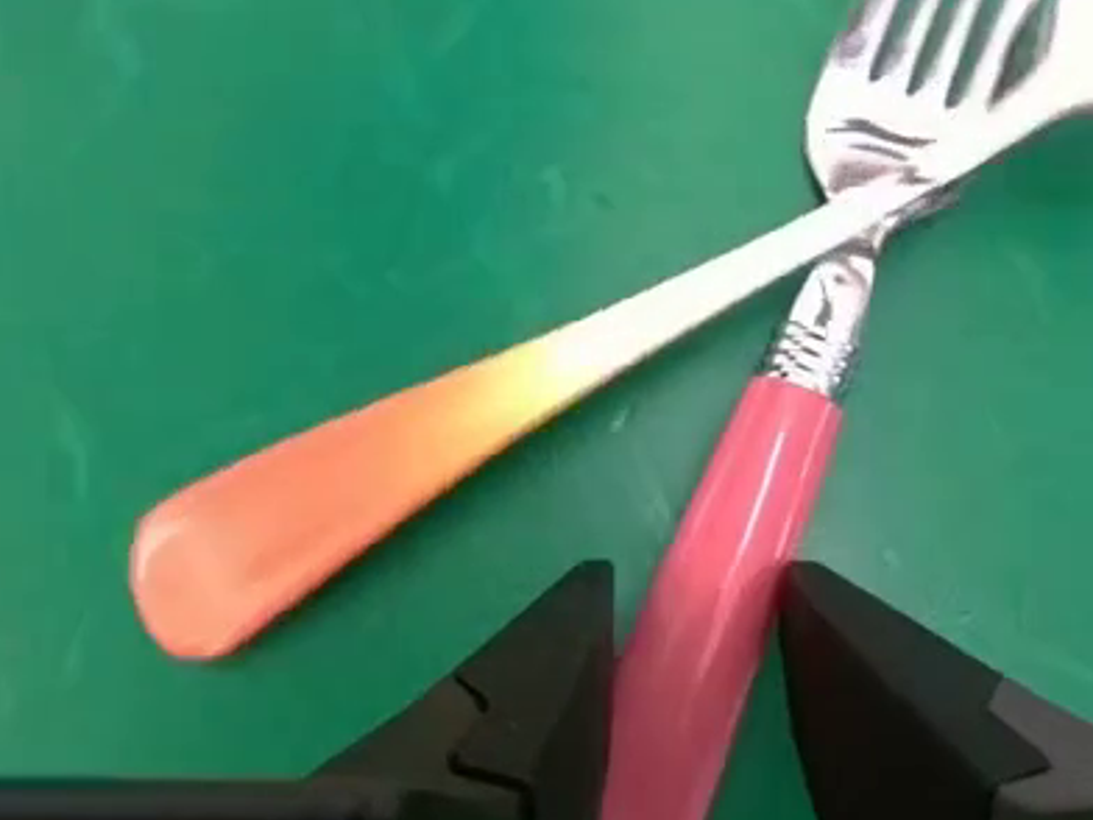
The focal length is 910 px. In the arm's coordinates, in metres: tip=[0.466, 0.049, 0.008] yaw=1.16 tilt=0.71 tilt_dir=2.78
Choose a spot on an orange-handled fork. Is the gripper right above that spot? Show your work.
Orange-handled fork: pixel (327, 486)
Where the gripper would land: (700, 602)
Gap right in the image ≈ -0.045 m
Gap up in the image ≈ 0.013 m
Image right, in the arm's axes = (cos(yaw), sin(yaw)) = (cos(1.16), sin(1.16)) = (0.399, 0.917)
Image up, in the arm's axes = (-sin(yaw), cos(yaw)) = (-0.917, 0.399)
Move = gap right × image right + gap up × image up = -0.045 × (0.399, 0.917) + 0.013 × (-0.917, 0.399) = (-0.030, -0.036) m
Target = tip + move = (0.466, 0.049) + (-0.030, -0.036) = (0.436, 0.013) m
Length of the move = √((-0.030)² + (-0.036)²) = 0.047 m
Lined up (within 0.02 m)? 0.047 ≥ 0.02, so no
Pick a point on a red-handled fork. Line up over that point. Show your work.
Red-handled fork: pixel (729, 525)
Where the gripper would land: (700, 602)
Gap right in the image ≈ 0.004 m
Gap up in the image ≈ 0.009 m
Image right, in the arm's axes = (cos(yaw), sin(yaw)) = (cos(1.16), sin(1.16)) = (0.399, 0.917)
Image up, in the arm's axes = (-sin(yaw), cos(yaw)) = (-0.917, 0.399)
Move = gap right × image right + gap up × image up = 0.004 × (0.399, 0.917) + 0.009 × (-0.917, 0.399) = (-0.007, 0.007) m
Target = tip + move = (0.466, 0.049) + (-0.007, 0.007) = (0.459, 0.056) m
Length of the move = √((-0.007)² + 0.007²) = 0.010 m
Already lined up (within 0.02 m)? 0.010 < 0.02, so yes
